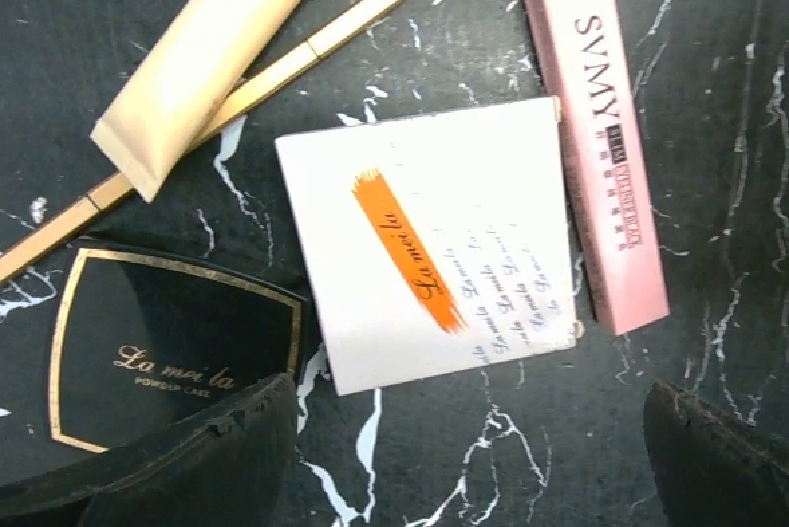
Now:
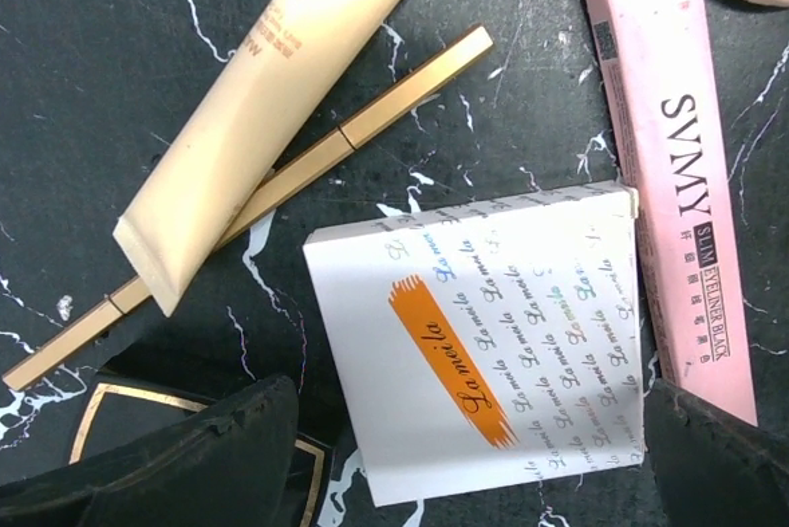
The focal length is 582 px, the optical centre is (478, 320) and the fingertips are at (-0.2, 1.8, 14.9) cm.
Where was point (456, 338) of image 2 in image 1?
[411, 227]
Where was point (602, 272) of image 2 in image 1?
[533, 166]
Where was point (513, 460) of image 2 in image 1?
[462, 345]
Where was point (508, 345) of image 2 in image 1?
[456, 234]
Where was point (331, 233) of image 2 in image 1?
[299, 134]
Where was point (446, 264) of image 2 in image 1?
[402, 158]
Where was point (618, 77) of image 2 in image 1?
[539, 3]
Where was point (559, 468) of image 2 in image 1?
[503, 353]
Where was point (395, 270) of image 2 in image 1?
[358, 163]
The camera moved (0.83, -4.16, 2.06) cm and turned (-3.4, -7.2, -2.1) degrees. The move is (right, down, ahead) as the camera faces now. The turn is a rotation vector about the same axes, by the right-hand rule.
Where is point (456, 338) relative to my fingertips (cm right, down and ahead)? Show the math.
In image 1: (411, 227)
Lens distortion: small
Corrected for the turn = (411, 227) rotated by (3.4, 7.2, 2.1) degrees = (488, 191)
Parallax in y = 191 − 338 = -147 px
Pixels from centre = 191 − 320 = -129 px
Depth = (focal length × move down − pixels from centre × move ahead) / parallax = (582 × (-4.16) − (-129) × 2.06) / (-147) = (-2421.12 − (-265.74)) / (-147) = -2155.38 / (-147) = 14.7 cm
Right of the camera = (x − centre x) × depth / focal length = (456 − 478) × 14.7 / 582 = -0.6 cm
Down from the camera = (y − centre y) × depth / focal length = (338 − 320) × 14.7 / 582 = 0.5 cm
Offset = (right, down, depth) − fingertips = (-0.6, 0.5, 14.7) − (-0.2, 1.8, 14.9) = (-0.4, -1.3, -0.2) cm
If I closed now, would that point be between the fingertips? maybe
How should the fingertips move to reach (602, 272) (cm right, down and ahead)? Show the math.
In image 1: (533, 166)
Lens distortion: small
Corrected for the turn = (533, 166) rotated by (3.4, 7.2, 2.1) degrees = (616, 128)
Parallax in y = 128 − 272 = -144 px
Pixels from centre = 128 − 320 = -192 px
Depth = (focal length × move down − pixels from centre × move ahead) / parallax = (582 × (-4.16) − (-192) × 2.06) / (-144) = (-2421.12 − (-395.52)) / (-144) = -2025.6 / (-144) = 14.1 cm
Right of the camera = (x − centre x) × depth / focal length = (602 − 478) × 14.1 / 582 = 3.0 cm
Down from the camera = (y − centre y) × depth / focal length = (272 − 320) × 14.1 / 582 = -1.2 cm
Offset = (right, down, depth) − fingertips = (3.0, -1.2, 14.1) − (-0.2, 1.8, 14.9) = (3.2, -3.0, -0.8) cm
If I closed now, would that point be between the fingertips? no
